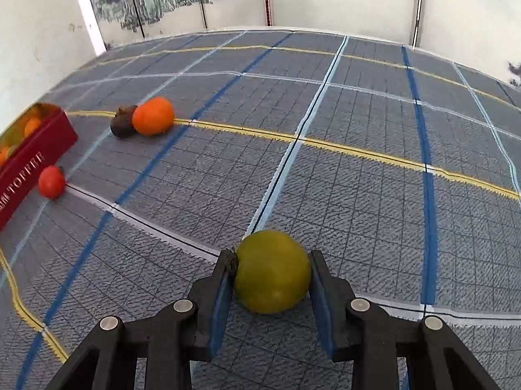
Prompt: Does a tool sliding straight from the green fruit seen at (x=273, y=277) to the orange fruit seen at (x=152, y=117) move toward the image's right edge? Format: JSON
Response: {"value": "no"}

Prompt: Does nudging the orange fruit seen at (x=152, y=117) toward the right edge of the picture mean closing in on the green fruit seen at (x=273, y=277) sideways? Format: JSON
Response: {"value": "yes"}

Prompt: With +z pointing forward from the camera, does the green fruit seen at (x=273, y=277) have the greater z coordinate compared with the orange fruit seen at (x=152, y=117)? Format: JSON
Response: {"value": "no"}

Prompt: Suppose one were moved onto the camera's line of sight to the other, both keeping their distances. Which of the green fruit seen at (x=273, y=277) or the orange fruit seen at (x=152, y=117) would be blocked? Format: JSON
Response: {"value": "the orange fruit"}

